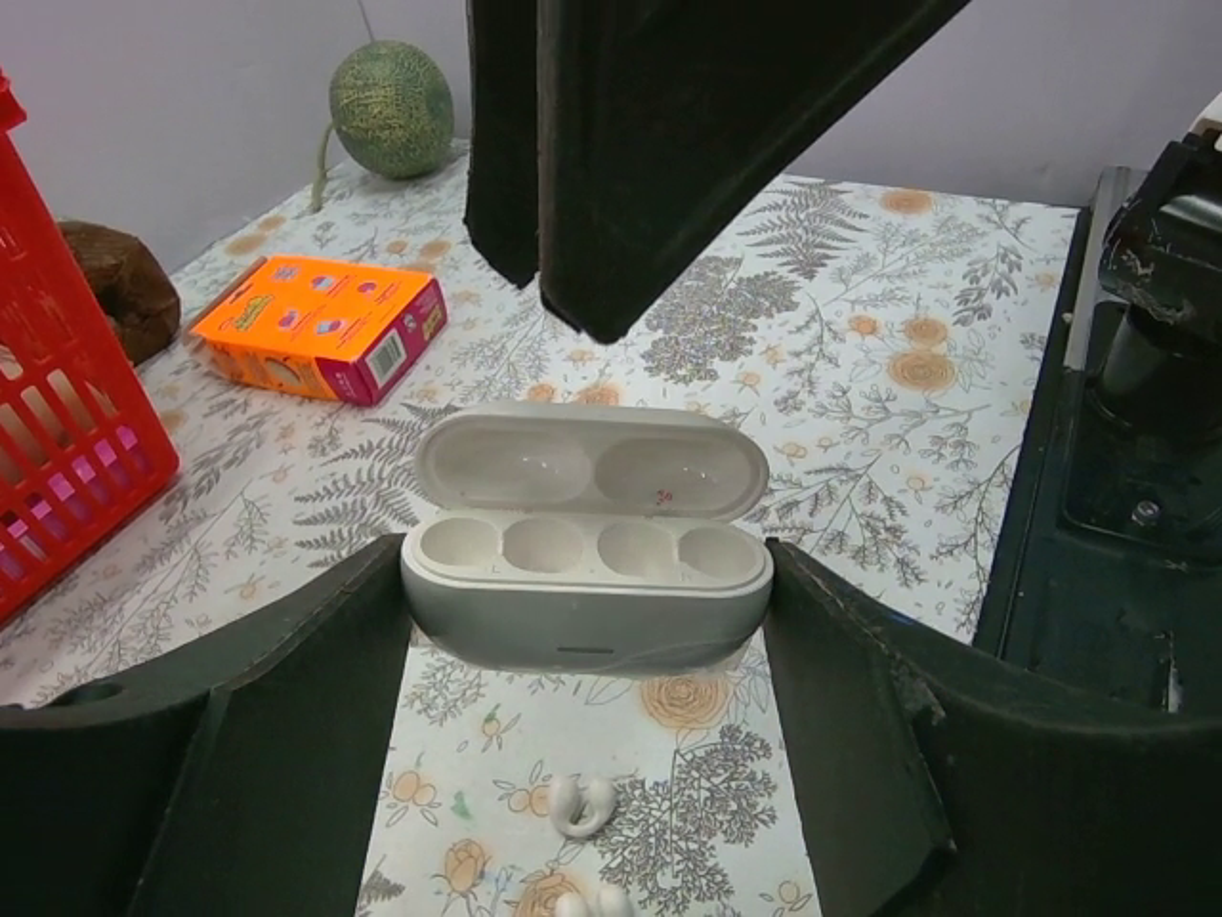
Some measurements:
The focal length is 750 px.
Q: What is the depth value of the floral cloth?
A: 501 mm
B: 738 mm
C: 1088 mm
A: A
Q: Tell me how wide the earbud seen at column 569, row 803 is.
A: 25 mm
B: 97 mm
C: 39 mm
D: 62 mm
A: A
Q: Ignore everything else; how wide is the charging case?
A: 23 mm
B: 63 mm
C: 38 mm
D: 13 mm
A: B
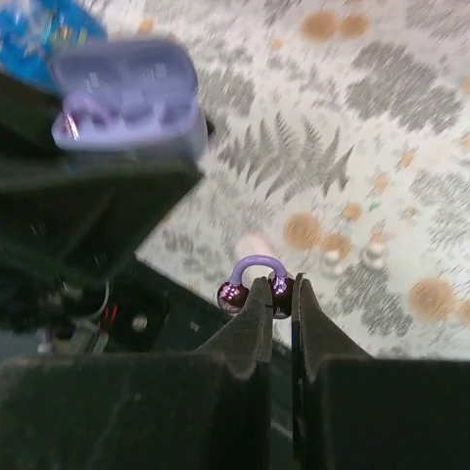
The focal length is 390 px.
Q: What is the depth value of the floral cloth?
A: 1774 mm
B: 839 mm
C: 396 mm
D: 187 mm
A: C
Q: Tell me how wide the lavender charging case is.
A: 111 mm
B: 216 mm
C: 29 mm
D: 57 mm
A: D
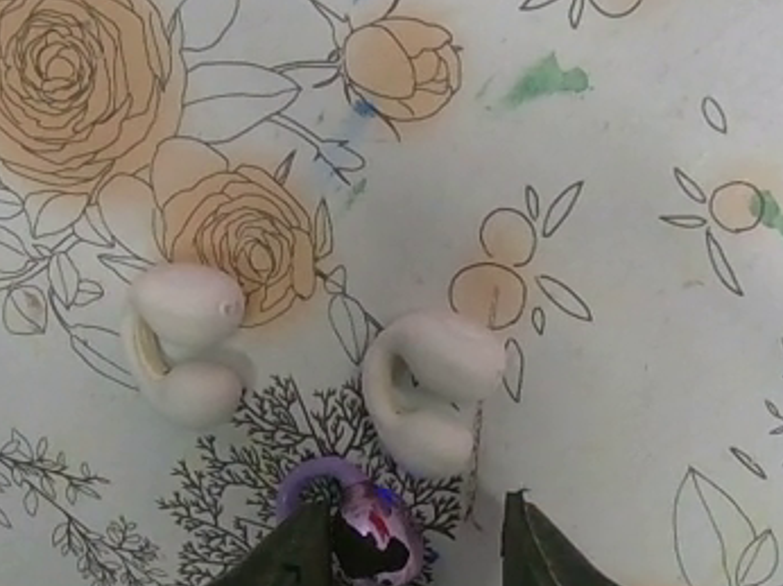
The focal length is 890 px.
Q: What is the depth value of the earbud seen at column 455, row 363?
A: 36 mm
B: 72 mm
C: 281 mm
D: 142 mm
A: D
